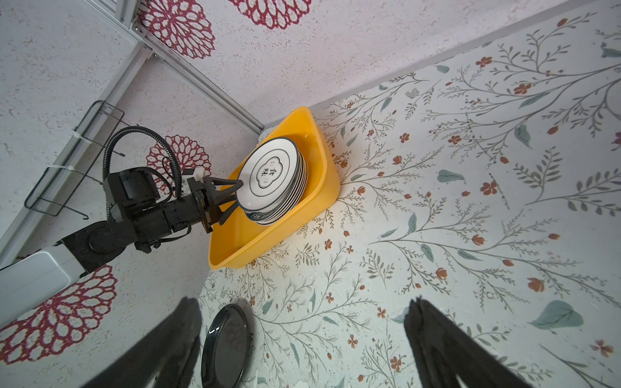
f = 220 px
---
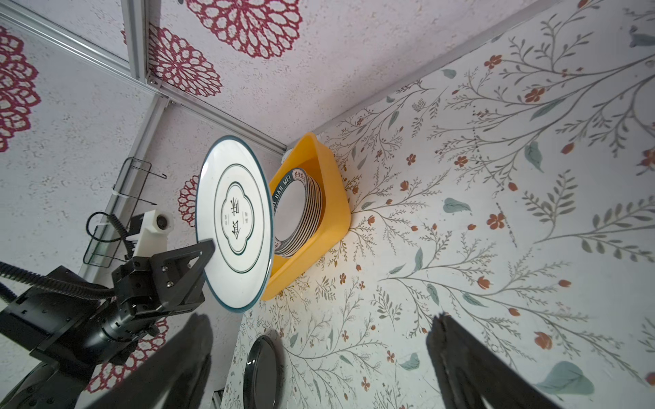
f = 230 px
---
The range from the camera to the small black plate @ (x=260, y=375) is 48.4 cm.
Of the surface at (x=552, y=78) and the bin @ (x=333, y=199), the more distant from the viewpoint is the bin @ (x=333, y=199).
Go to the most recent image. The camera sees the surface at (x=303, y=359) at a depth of 40.6 cm.
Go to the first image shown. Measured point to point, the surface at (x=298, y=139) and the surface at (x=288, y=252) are 25.5 cm apart.
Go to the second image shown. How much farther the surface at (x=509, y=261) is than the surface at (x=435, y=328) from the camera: 12.4 cm.
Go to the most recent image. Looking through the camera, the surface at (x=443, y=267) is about 26.6 cm away.
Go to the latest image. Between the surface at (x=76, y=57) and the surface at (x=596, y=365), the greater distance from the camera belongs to the surface at (x=76, y=57).
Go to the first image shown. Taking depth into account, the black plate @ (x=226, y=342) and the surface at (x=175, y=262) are 29.3 cm apart.
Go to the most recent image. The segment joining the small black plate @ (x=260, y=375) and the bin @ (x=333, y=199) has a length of 39.7 cm.
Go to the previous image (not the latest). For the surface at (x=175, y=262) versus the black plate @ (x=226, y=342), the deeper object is the surface at (x=175, y=262).
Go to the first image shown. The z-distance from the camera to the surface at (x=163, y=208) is 39.5 cm.
